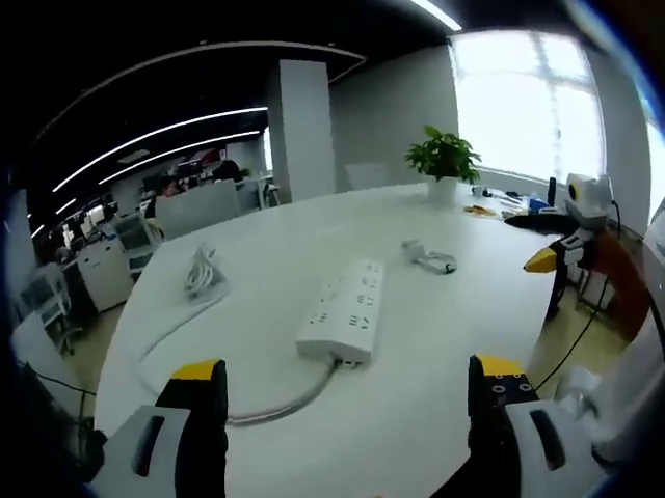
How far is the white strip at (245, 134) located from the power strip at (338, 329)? 568.1 cm
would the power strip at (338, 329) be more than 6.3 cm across yes
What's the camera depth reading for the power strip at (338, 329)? 24.4 cm
